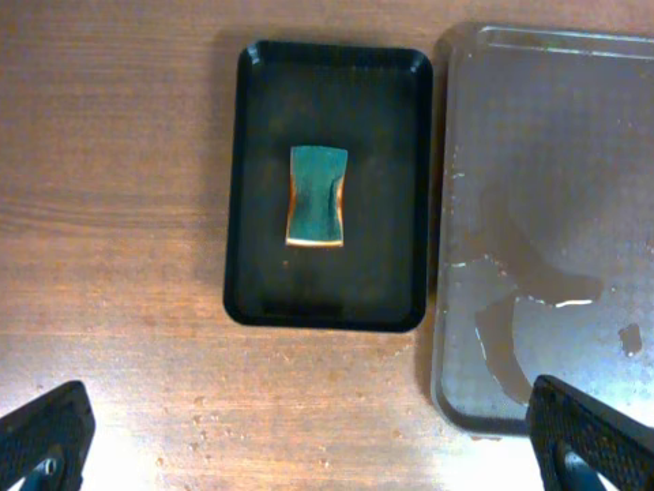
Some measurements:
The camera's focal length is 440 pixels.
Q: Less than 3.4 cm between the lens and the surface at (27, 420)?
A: no
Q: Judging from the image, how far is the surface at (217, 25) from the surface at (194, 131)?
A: ~11.7 cm
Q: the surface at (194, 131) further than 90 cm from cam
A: no
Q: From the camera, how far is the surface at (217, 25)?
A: ~46.0 cm
